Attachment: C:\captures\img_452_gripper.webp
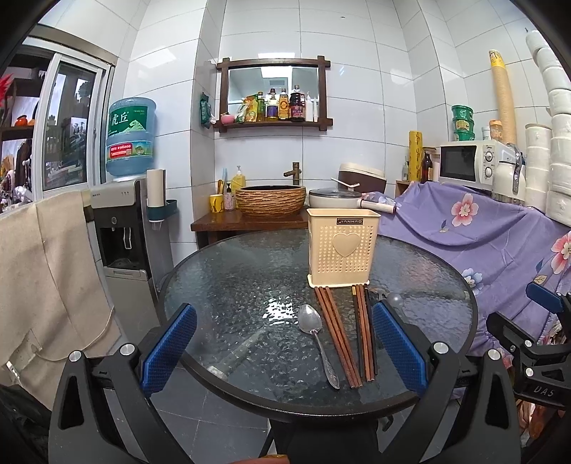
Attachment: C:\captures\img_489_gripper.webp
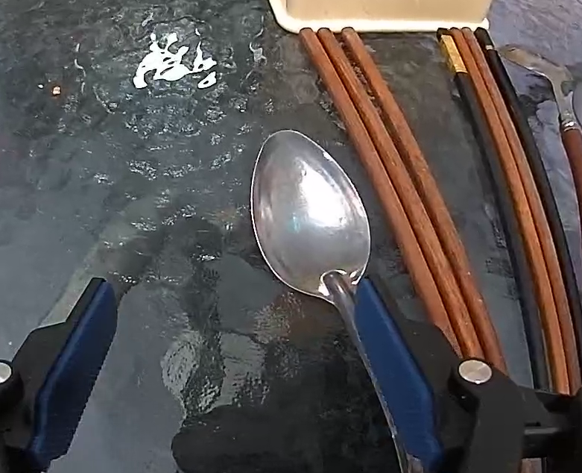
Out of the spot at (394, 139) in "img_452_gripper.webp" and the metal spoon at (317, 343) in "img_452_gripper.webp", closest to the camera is the metal spoon at (317, 343) in "img_452_gripper.webp".
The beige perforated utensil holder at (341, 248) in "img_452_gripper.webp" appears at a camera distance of 16.4 inches.
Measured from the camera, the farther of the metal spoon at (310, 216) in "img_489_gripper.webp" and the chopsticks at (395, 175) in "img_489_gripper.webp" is the chopsticks.
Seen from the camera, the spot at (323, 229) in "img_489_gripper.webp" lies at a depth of 5.6 inches.
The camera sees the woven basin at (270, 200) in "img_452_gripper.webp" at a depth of 40.1 inches.
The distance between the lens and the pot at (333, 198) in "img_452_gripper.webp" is 39.5 inches.
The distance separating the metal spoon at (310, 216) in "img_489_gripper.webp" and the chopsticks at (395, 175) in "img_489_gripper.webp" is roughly 1.8 inches.
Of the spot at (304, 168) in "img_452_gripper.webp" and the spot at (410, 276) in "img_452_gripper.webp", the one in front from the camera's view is the spot at (410, 276) in "img_452_gripper.webp".
